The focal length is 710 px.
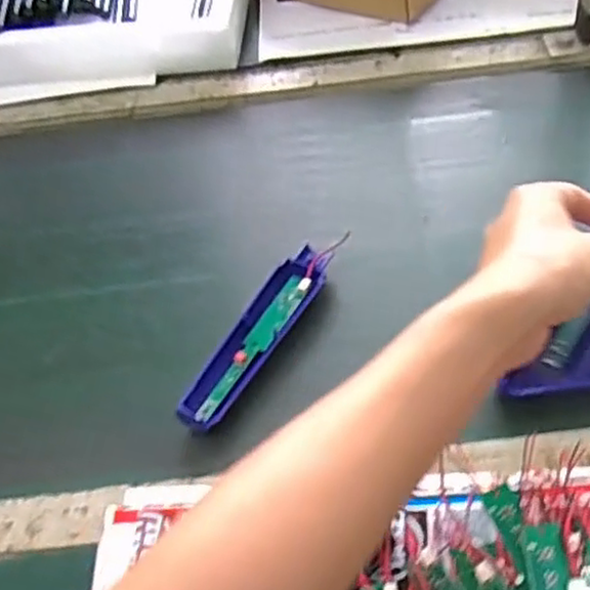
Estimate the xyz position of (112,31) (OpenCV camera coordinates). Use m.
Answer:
(-0.183, -0.268, 0.797)

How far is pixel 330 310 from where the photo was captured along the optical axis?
1.767 ft

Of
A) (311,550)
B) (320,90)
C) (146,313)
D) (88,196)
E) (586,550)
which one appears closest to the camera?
(311,550)

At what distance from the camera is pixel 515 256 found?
0.330 meters

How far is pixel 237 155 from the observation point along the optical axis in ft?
2.206

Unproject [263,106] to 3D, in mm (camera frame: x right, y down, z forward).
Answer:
(-26, -179, 716)

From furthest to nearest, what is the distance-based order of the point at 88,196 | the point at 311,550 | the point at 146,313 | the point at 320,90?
the point at 320,90 → the point at 88,196 → the point at 146,313 → the point at 311,550

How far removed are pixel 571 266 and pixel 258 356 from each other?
0.247m

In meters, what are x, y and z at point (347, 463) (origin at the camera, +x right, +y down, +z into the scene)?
(0.020, 0.064, 0.259)

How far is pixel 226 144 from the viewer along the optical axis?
2.252 feet

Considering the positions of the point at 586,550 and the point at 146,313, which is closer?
the point at 586,550

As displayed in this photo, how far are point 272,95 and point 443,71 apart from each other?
0.171 m

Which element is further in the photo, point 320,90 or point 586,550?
point 320,90

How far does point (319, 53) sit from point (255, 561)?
62.0cm

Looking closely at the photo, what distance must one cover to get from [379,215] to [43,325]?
283 mm

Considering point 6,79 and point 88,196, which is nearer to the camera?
point 88,196

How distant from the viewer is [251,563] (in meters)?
0.227

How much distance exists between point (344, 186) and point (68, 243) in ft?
0.771

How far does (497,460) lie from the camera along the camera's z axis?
42.7 centimetres

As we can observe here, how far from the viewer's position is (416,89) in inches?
27.94

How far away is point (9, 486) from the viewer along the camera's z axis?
0.529m

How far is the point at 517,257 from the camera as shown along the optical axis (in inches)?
12.94
